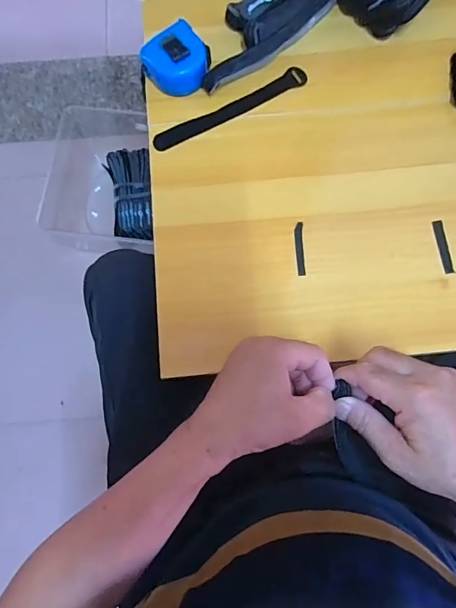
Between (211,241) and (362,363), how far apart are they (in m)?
0.218

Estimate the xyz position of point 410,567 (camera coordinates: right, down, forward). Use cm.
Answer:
(14.1, 20.3, 29.9)

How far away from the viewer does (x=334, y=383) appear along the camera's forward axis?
0.332 metres

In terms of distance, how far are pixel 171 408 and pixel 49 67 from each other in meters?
1.119

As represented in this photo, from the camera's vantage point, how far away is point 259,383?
0.297 m

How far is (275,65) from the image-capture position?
0.512 m

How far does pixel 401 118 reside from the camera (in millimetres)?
496

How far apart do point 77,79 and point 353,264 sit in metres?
1.027

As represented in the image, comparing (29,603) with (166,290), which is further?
(166,290)

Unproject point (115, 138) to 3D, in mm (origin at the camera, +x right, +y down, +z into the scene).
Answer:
(-278, -410, 1081)

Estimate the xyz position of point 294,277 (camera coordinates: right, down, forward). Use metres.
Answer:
(0.072, -0.028, 0.444)

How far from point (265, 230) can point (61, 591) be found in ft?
1.219

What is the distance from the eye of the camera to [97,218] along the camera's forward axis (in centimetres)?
103.5

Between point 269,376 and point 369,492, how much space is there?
0.228 m

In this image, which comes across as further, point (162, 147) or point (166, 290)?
point (162, 147)

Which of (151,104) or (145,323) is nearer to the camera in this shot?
(145,323)

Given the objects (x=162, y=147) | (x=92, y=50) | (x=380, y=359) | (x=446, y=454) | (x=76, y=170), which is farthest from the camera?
(x=92, y=50)

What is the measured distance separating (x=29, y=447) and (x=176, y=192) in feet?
2.594

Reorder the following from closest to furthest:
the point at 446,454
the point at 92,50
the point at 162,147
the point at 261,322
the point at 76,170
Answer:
the point at 446,454
the point at 261,322
the point at 162,147
the point at 76,170
the point at 92,50

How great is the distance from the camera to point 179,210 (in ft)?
1.539

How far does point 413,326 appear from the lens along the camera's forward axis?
426mm

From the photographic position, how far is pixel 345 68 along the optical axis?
50.8 centimetres

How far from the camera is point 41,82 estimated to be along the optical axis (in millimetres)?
1146
